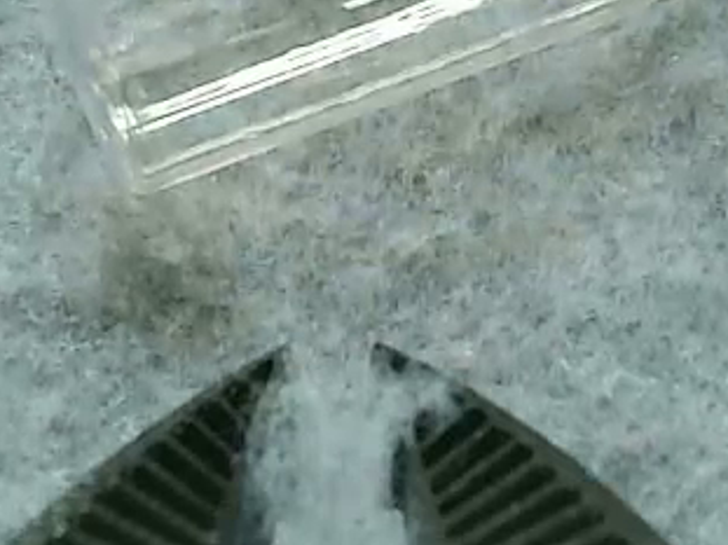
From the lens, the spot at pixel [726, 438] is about 6.1 in away.
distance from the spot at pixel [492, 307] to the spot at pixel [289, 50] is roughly 2.1 in
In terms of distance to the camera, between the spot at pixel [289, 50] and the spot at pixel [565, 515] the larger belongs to the spot at pixel [289, 50].
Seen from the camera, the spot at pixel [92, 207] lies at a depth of 6.5 in.
